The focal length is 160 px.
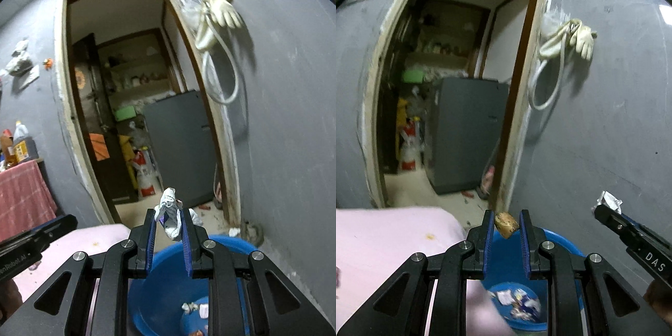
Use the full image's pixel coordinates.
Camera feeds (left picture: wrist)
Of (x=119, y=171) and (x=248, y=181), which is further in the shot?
(x=119, y=171)

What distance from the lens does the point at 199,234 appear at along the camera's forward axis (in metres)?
0.09

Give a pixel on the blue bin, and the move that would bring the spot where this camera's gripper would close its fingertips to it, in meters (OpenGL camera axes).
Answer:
(166, 288), offset (0.000, -0.267, -0.191)

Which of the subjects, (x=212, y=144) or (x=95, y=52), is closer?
(x=212, y=144)

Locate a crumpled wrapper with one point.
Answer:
(171, 214)

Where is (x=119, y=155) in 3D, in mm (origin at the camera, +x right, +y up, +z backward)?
(-482, 126, -1525)

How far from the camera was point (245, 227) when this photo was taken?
0.81m

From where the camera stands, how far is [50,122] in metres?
0.62

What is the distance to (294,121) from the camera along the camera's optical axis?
37.3 centimetres

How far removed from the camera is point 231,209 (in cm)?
85.0

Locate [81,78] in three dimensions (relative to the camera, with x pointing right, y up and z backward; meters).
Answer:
(-0.901, 0.950, -1.282)

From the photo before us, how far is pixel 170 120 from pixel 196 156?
12.42 inches

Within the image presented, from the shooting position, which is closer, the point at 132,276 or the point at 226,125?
the point at 132,276

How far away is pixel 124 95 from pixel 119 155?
0.83 metres

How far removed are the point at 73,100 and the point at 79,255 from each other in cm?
84.5

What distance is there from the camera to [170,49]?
5.128 ft

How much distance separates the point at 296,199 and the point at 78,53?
84.08 inches

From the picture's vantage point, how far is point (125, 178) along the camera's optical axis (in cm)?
158.6

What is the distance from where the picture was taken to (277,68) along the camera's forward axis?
0.35 m
